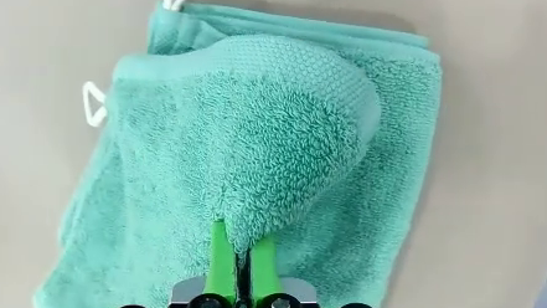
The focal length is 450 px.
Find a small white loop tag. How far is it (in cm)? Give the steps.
Pixel: (91, 91)
Opposite edges: (92, 82), (96, 127)
Size in pixels = √((96 - 92)² + (127 - 82)²) = 45 px
Physical size ≈ 3.3 cm
Depth = focal length · physical size / size in pixels = 450 · 3.3 / 45 = 33.0 cm
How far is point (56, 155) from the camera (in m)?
0.333
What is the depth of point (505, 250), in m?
0.209
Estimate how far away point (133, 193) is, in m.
0.237
